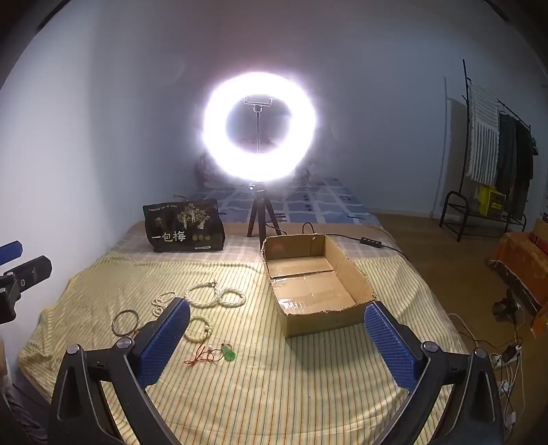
The range from the camera to the surface at (368,193) is 5.9 feet.
The estimated depth of the surface at (296,78) from the camera is 4.5 feet.
The surface at (350,121) sits 5.0 feet from the camera.
